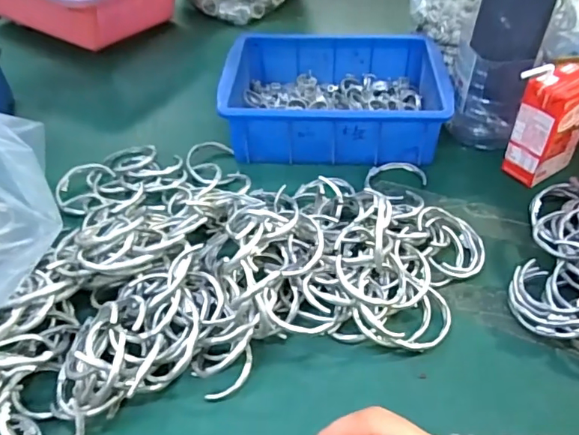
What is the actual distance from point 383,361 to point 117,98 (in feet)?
1.656

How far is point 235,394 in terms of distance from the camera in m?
0.355

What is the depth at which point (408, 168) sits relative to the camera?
0.519 meters

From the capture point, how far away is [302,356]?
37.4 centimetres

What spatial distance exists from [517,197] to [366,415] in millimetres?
344

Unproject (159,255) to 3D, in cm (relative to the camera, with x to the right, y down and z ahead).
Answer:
(-10.3, 3.0, 39.5)

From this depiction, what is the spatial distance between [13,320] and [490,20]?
0.519 metres

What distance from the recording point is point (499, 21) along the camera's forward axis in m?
0.501

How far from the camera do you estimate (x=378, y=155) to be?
1.730 feet

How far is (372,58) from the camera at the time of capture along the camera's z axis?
0.612m

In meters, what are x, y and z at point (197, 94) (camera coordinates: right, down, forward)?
(-0.123, -0.166, 0.666)

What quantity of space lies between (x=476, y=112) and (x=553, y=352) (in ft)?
0.919

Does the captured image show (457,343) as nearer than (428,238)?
Yes

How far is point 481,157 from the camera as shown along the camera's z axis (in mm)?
538

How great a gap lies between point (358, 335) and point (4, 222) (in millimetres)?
305

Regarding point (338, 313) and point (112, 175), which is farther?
point (112, 175)

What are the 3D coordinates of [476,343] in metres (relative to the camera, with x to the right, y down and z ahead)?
(0.146, 0.098, 0.374)

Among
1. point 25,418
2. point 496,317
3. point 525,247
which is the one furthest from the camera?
point 525,247

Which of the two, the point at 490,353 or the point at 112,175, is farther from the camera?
the point at 112,175

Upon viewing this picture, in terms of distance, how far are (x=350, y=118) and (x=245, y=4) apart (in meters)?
0.389

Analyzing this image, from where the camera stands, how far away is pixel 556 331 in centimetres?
36.6

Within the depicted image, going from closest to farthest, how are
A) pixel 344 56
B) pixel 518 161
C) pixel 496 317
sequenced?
pixel 496 317 < pixel 518 161 < pixel 344 56

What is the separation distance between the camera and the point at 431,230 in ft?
1.451
